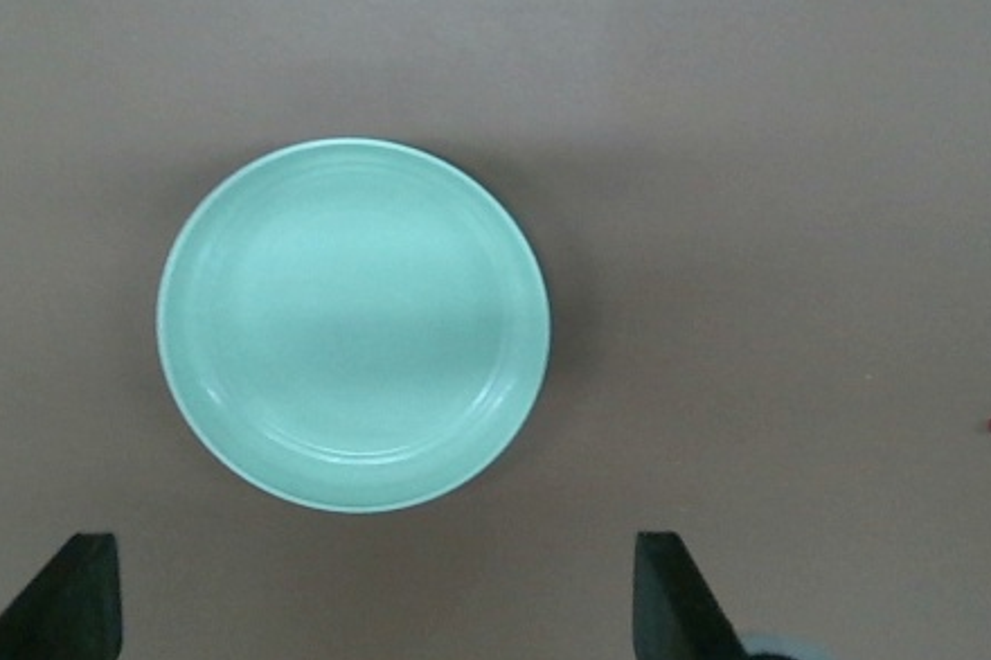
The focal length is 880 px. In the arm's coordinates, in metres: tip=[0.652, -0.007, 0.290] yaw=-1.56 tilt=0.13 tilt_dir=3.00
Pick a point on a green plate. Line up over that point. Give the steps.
Green plate: at (354, 300)
Where the gripper would land: (426, 217)
Error right in the image ≈ -0.037 m
Error up in the image ≈ -0.045 m
Image right, in the arm's axes = (cos(yaw), sin(yaw)) = (cos(-1.56), sin(-1.56)) = (0.011, -1.000)
Image up, in the arm's axes = (-sin(yaw), cos(yaw)) = (1.000, 0.011)
Move = error right × image right + error up × image up = -0.037 × (0.011, -1.000) + (-0.045) × (1.000, 0.011) = (-0.045, 0.037) m
New position = tip + move = (0.652, -0.007) + (-0.045, 0.037) = (0.607, 0.030) m
Length of the move = √((-0.045)² + 0.037²) = 0.058 m
Lined up before the move (within 0.02 m)? 0.058 ≥ 0.02, so no
